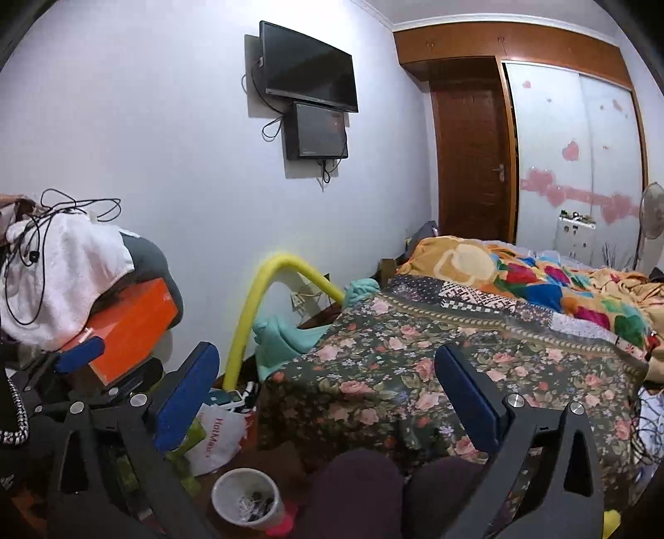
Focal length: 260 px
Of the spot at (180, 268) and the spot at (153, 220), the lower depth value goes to the spot at (153, 220).
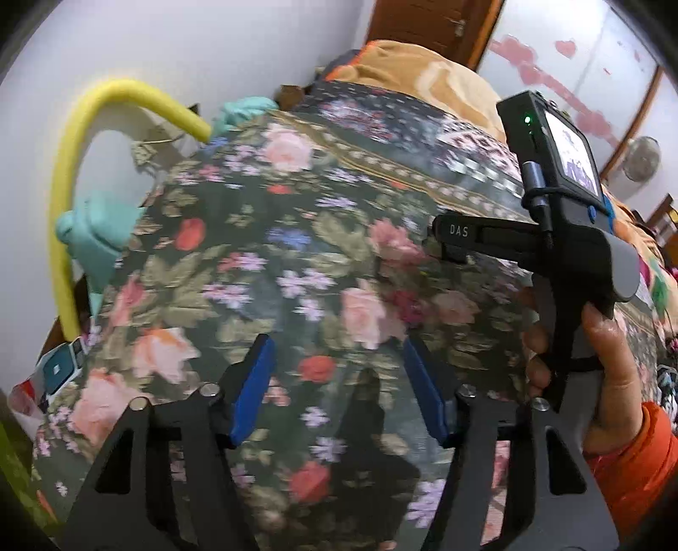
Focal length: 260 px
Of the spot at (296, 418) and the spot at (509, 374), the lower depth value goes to the spot at (296, 418).
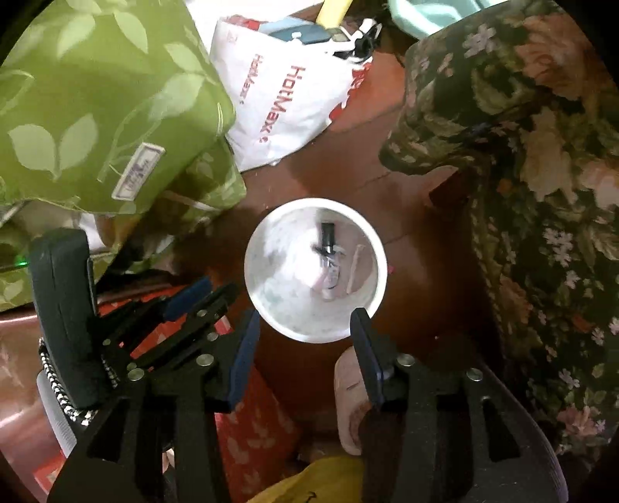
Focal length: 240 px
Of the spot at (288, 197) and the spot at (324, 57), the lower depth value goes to the spot at (324, 57).
